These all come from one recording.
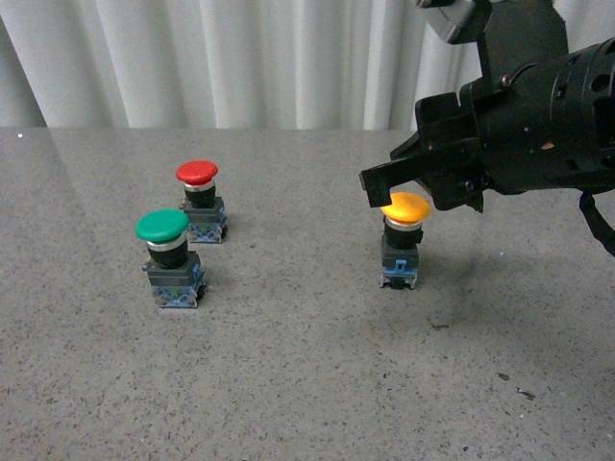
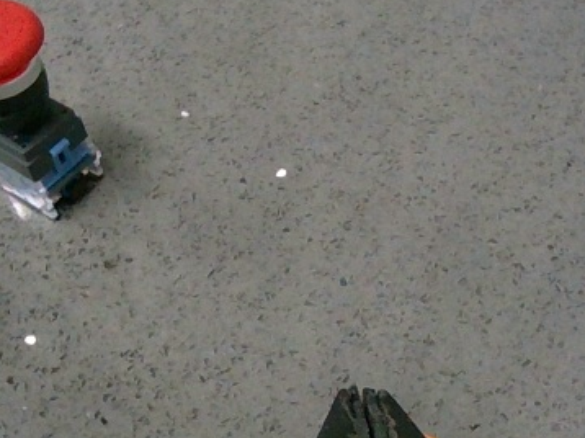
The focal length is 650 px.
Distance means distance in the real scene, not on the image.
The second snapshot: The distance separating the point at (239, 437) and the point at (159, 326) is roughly 51 mm.
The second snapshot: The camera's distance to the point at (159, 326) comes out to 235 mm.
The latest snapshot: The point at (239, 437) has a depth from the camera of 210 mm.
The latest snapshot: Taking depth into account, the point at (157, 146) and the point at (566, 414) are 194 mm apart.
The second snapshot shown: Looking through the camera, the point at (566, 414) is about 216 mm away.
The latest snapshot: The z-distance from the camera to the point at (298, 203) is 269 mm.
